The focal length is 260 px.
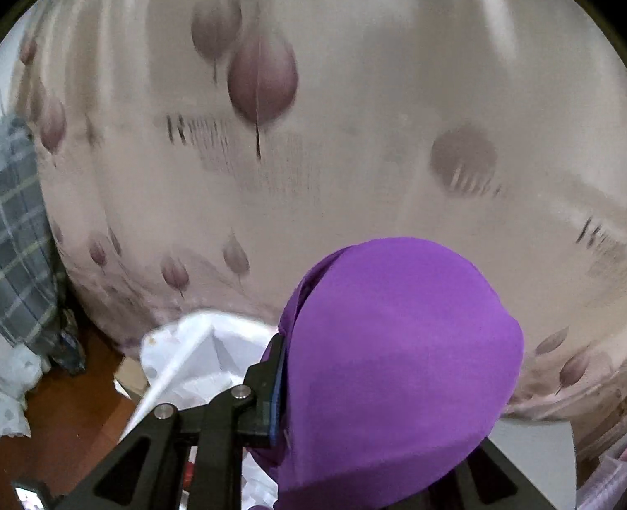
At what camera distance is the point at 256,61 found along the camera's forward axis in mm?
222

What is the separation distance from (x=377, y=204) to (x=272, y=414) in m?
0.263

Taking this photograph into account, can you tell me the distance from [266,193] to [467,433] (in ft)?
1.044

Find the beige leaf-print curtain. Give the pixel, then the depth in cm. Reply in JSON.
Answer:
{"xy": [351, 134], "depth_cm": 25.0}

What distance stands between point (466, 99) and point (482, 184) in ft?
0.318

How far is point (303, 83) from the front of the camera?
0.751 feet

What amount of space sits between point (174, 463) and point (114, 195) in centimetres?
49.9

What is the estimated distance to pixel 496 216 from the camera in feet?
0.807

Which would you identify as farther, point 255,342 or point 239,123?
point 255,342

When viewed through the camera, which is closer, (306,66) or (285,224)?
(306,66)

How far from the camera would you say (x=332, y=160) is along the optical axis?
0.892 feet

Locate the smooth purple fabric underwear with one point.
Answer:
[396, 361]

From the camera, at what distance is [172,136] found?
300 millimetres

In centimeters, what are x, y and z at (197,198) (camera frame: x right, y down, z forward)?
(-17.5, -8.8, 35.2)

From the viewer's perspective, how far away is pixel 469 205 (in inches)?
9.92

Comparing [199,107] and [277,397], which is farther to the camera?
[199,107]

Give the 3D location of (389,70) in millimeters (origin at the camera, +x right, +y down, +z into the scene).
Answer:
(78, -188, 200)

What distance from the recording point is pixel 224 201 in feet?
1.127

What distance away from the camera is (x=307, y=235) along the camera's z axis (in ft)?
1.120
